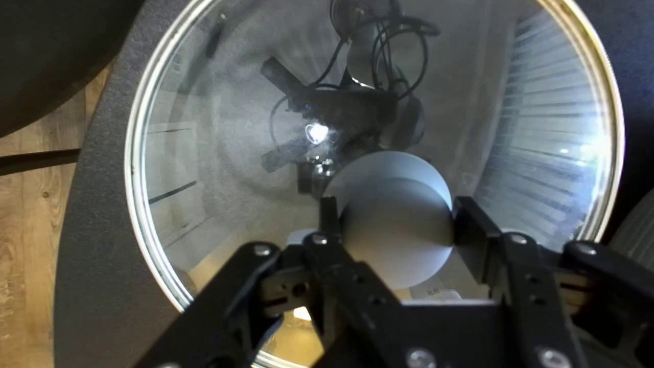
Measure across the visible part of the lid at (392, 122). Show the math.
Actual size ≈ 27.1 cm
Edge pixels: (125, 164), (616, 87)
Size in the image = √((616 − 125)² + (164 − 87)²) = 497 px
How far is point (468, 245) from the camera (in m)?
0.149
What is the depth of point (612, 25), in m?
0.249
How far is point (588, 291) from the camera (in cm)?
11.3
